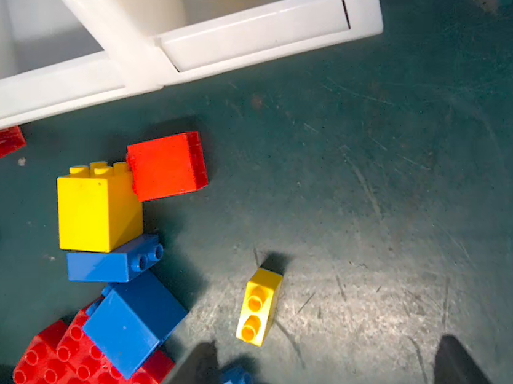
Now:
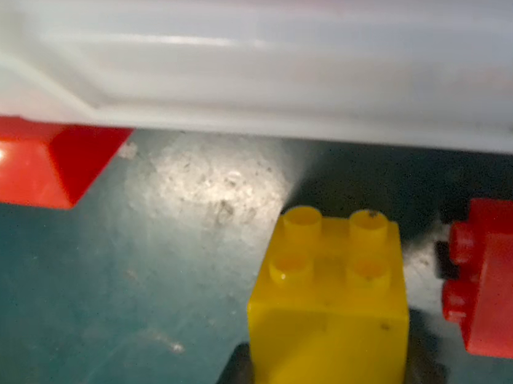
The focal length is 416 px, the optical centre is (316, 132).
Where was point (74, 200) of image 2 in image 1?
out of view
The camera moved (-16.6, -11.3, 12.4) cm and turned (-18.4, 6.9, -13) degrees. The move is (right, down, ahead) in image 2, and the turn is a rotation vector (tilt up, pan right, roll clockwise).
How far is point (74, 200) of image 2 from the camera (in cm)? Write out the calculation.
Match in image 1: out of view, so can't triangulate
Depth ≈ 8.2 cm
